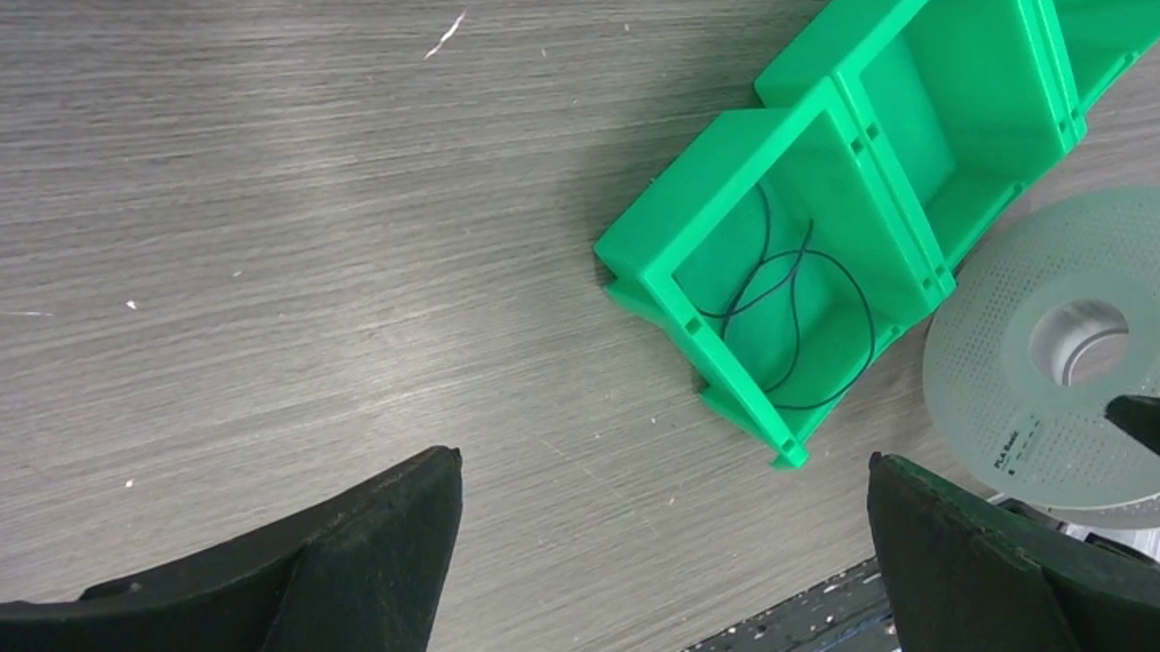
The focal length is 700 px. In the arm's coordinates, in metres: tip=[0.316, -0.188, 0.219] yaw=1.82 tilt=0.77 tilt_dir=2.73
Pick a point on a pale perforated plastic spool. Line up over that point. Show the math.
Pale perforated plastic spool: pixel (1147, 252)
Where the gripper would land: (440, 308)
Offset right in the image ≈ 0.353 m
Offset up in the image ≈ 0.018 m
Image right, in the arm's axes = (cos(yaw), sin(yaw)) = (cos(1.82), sin(1.82)) = (-0.247, 0.969)
Image up, in the arm's axes = (-sin(yaw), cos(yaw)) = (-0.969, -0.247)
Move = offset right * image right + offset up * image up = 0.353 * (-0.247, 0.969) + 0.018 * (-0.969, -0.247) = (-0.105, 0.338) m
Goal = tip + move = (0.316, -0.188) + (-0.105, 0.338) = (0.211, 0.150) m
Distance to move = sqrt((-0.105)^2 + 0.338^2) = 0.354 m
Lined up to begin with (within 0.02 m)? 0.354 >= 0.02, so no
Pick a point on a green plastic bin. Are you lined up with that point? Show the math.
Green plastic bin: pixel (700, 236)
Where the gripper would land: (440, 308)
Offset right in the image ≈ 0.086 m
Offset up in the image ≈ 0.035 m
Image right, in the arm's axes = (cos(yaw), sin(yaw)) = (cos(1.82), sin(1.82)) = (-0.247, 0.969)
Image up, in the arm's axes = (-sin(yaw), cos(yaw)) = (-0.969, -0.247)
Move = offset right * image right + offset up * image up = 0.086 * (-0.247, 0.969) + 0.035 * (-0.969, -0.247) = (-0.055, 0.075) m
Goal = tip + move = (0.316, -0.188) + (-0.055, 0.075) = (0.261, -0.113) m
Distance to move = sqrt((-0.055)^2 + 0.075^2) = 0.093 m
Lined up (within 0.02 m)? 0.093 >= 0.02, so no
